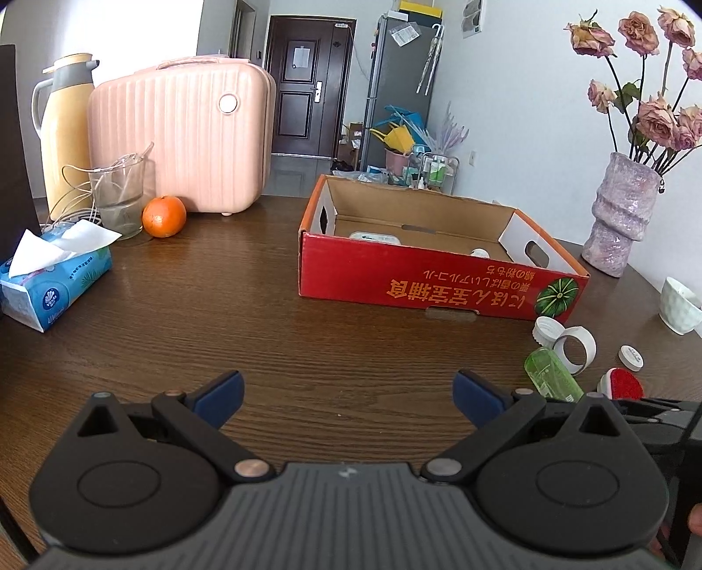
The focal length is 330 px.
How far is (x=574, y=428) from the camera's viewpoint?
2.60 inches

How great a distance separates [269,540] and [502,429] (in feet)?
0.200

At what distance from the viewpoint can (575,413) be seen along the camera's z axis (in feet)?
0.238

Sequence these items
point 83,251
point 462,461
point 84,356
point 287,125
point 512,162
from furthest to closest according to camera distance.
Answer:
point 287,125
point 512,162
point 83,251
point 84,356
point 462,461

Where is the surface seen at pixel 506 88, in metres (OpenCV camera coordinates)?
(0.780, -1.011, 1.262)

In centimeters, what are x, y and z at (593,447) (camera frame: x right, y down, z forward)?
(5.7, 3.6, 5.4)

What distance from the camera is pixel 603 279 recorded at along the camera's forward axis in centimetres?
49.0

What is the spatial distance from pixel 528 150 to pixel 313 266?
1286mm

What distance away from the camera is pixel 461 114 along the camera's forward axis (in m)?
1.862

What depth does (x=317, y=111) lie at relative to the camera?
4.030 m

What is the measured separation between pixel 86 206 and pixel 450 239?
62.0 cm

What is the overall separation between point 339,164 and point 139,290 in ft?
12.861

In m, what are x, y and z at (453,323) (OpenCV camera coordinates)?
(0.105, 0.032, 0.319)

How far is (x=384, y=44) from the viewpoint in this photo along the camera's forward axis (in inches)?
88.14

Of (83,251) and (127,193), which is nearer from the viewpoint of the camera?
(83,251)

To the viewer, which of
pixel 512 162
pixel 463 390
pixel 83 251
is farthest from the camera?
pixel 512 162

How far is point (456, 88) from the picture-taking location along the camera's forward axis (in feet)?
6.341

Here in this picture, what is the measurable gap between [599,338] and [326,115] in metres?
4.543

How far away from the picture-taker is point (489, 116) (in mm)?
1473

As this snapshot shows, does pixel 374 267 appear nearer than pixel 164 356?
No

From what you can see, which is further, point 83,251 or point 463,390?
point 83,251

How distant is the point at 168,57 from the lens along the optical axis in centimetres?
178.7

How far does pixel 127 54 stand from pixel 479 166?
2.850 metres
